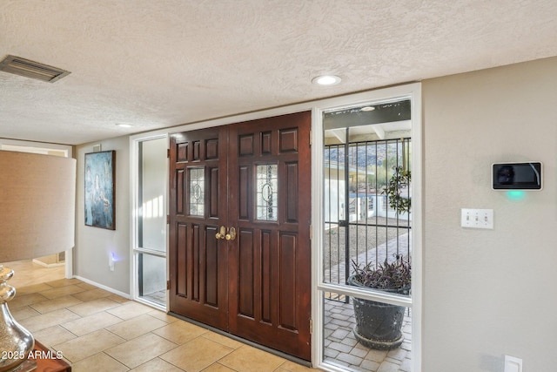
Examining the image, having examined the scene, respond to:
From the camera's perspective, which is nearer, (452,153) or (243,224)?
(452,153)

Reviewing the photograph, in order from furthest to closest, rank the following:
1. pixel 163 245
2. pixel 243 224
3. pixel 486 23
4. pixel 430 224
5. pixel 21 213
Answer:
pixel 163 245 > pixel 243 224 > pixel 430 224 > pixel 486 23 > pixel 21 213

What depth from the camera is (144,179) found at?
13.2 feet

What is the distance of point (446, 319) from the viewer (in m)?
1.91

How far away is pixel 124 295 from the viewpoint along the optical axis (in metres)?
4.05

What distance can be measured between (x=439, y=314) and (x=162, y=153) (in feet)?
11.4

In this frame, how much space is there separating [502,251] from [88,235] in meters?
5.15

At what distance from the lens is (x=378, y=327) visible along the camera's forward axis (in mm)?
2699

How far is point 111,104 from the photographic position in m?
2.61

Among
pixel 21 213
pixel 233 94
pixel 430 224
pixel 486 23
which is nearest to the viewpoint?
pixel 21 213

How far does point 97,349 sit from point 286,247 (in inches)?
76.2

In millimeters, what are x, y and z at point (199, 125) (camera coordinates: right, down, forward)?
(-833, -644, 3238)

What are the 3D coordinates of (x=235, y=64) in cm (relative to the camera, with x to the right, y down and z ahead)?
(-25, -70, 177)

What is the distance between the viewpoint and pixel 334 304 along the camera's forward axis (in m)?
3.50

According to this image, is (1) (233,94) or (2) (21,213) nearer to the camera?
(2) (21,213)

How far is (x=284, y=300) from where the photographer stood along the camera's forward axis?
2.62 meters

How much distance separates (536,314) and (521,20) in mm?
1502

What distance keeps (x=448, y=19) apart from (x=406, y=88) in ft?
2.58

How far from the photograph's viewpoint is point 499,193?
5.79 feet

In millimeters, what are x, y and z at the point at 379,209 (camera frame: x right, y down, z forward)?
(1086, 254, 3309)

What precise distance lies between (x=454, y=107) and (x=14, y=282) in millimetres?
6268

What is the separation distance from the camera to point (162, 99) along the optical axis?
2465 millimetres

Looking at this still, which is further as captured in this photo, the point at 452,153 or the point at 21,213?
the point at 452,153
